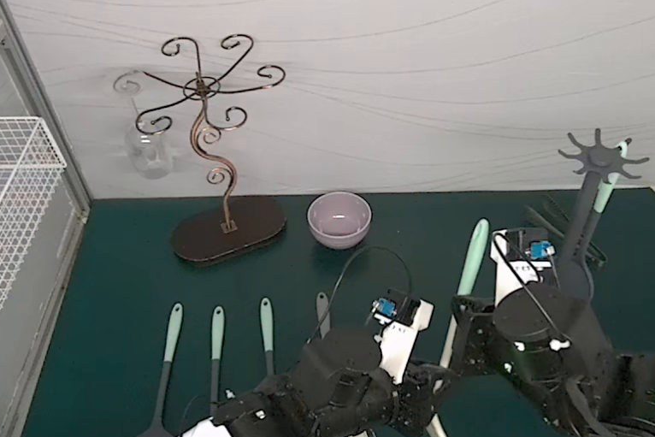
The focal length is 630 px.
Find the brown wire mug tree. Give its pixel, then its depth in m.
(239, 229), 1.159 m
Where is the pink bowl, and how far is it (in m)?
(339, 221), 1.143 m
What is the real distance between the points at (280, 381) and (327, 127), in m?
0.674
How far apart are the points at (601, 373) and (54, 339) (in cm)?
88.0
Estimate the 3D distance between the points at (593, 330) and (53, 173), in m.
0.674
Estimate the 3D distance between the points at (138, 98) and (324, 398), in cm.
60.7
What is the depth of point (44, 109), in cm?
107.8
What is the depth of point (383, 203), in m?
1.158
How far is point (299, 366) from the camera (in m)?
0.560
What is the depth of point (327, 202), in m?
1.136
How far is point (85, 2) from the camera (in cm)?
95.6
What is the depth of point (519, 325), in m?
0.475
